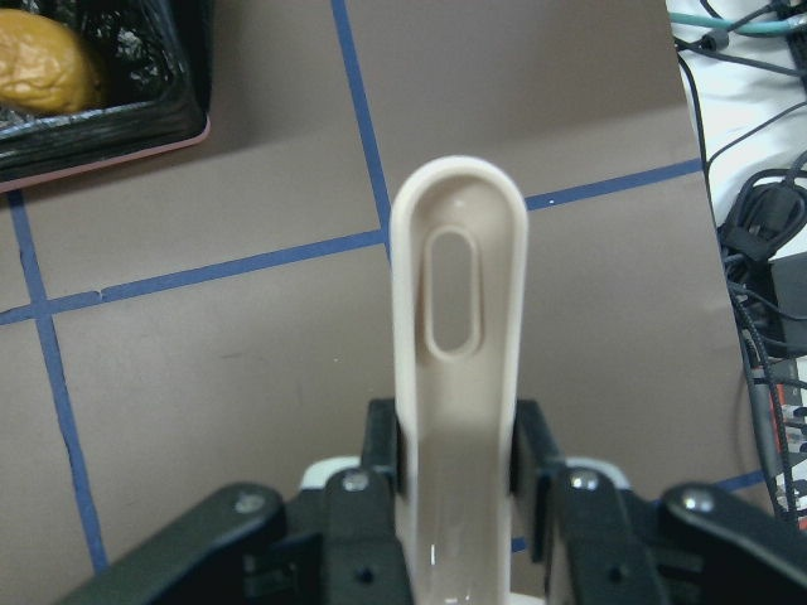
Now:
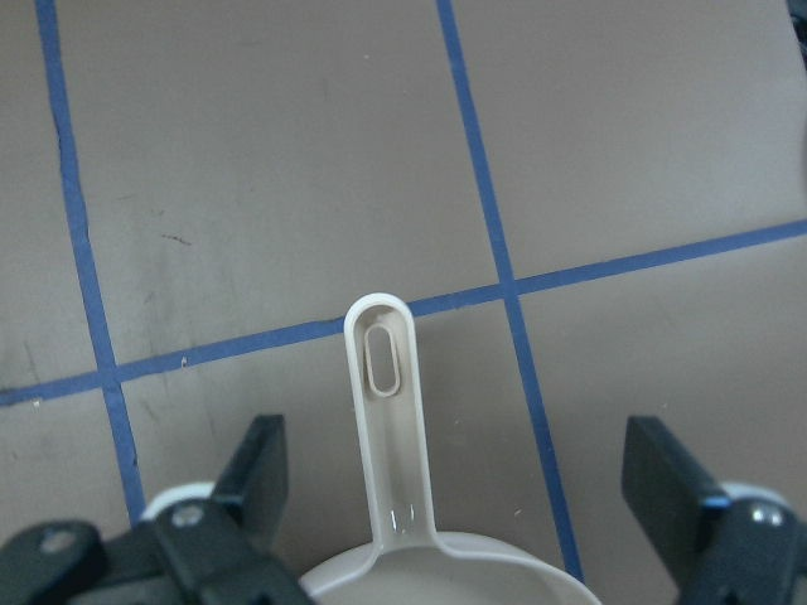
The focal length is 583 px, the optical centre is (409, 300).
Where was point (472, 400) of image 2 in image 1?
out of view
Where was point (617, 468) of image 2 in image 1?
out of view
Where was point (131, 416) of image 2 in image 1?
out of view
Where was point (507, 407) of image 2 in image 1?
out of view
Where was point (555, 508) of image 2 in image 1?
out of view
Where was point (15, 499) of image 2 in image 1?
out of view
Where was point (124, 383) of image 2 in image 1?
out of view
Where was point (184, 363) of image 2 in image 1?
out of view
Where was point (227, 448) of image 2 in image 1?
out of view
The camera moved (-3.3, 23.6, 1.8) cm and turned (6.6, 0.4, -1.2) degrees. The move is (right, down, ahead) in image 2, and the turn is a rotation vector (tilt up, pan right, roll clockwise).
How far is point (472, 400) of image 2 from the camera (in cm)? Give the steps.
Same point in image 1: out of view, so can't triangulate
Estimated depth ≈ 34.1 cm
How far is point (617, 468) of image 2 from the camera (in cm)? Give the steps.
Same point in image 1: out of view, so can't triangulate
Estimated depth ≈ 34.4 cm
